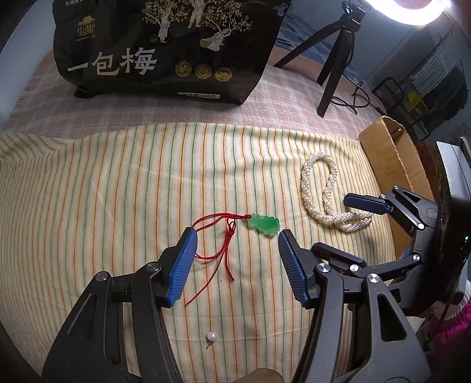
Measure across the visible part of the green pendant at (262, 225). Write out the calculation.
Actual span ≈ 1.6 cm
Opposite edges: (260, 233), (265, 215)
Apparent span = √((265 − 260)² + (233 − 215)²) = 19 px
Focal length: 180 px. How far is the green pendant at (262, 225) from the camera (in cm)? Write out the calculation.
Distance = focal length × actual span / apparent span = 180 × 1.6 / 19 = 15.2 cm
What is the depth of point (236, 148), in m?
0.174
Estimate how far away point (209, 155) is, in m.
0.161
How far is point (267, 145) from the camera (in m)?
0.188
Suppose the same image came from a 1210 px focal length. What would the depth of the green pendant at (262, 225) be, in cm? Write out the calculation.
Distance = focal length × actual span / apparent span = 1210 × 1.6 / 19 = 101.9 cm
